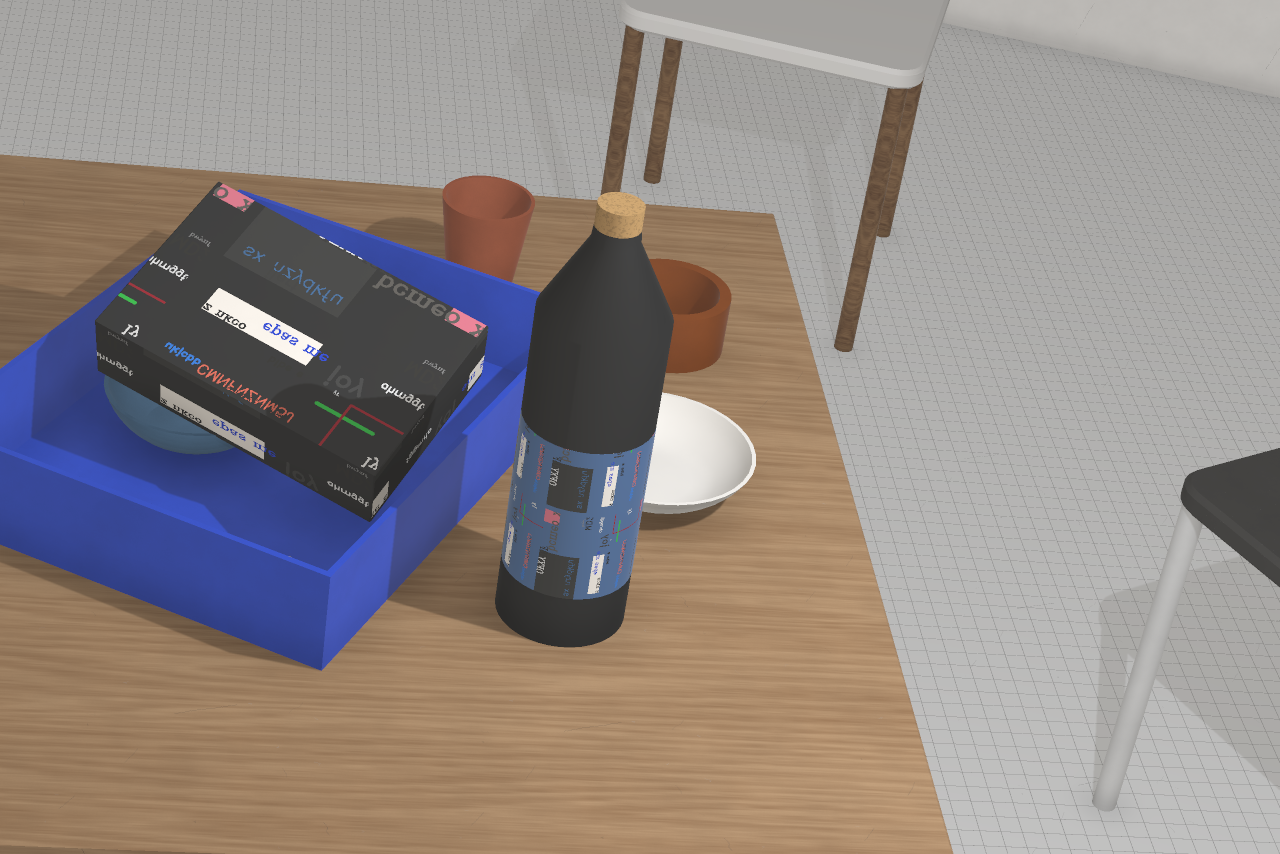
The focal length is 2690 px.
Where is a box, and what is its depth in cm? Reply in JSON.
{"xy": [291, 349], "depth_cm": 183.4}
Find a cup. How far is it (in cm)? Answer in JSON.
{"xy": [486, 223], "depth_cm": 208.5}
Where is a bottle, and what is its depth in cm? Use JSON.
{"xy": [585, 436], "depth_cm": 168.7}
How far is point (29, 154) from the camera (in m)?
4.12
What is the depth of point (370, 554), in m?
1.74
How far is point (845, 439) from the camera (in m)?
3.76
